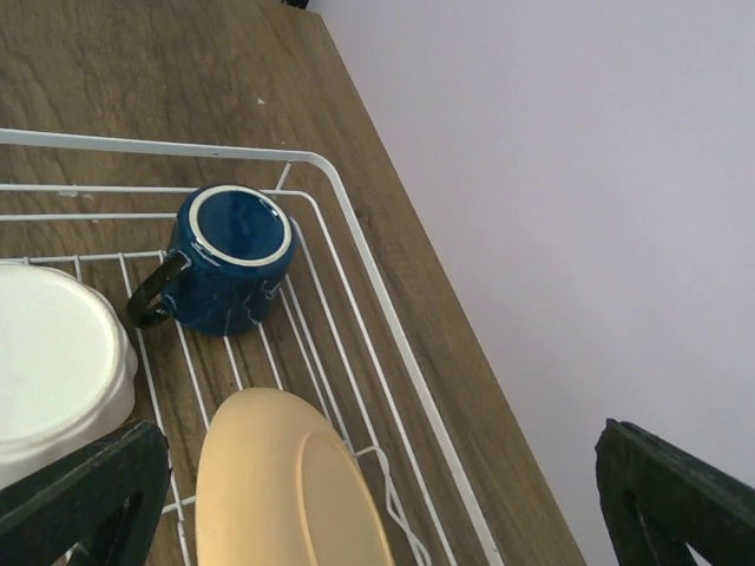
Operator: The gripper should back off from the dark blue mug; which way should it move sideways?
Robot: Right.
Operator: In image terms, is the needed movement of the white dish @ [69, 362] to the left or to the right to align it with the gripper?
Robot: Right.
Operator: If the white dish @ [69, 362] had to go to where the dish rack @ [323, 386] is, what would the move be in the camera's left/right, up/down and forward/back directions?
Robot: Right 13 centimetres, then down 5 centimetres, then forward 15 centimetres.
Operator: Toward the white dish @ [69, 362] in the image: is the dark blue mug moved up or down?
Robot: Down.
